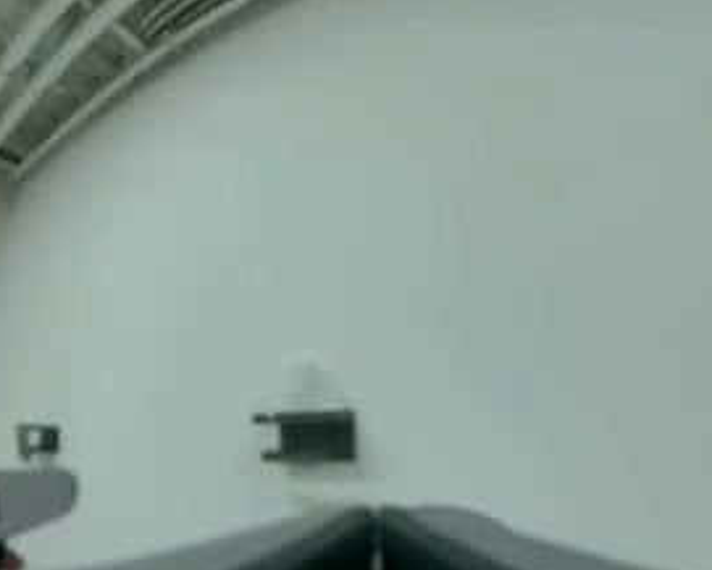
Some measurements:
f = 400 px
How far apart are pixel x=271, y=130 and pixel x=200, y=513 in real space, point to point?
Approximately 98.3 centimeters
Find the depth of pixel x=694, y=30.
Approximately 60.9 centimeters
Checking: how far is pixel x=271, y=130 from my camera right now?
Approximately 104.2 centimeters
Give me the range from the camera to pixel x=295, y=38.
Approximately 115.0 centimeters
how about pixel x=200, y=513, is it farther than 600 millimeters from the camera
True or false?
True
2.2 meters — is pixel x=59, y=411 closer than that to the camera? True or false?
True
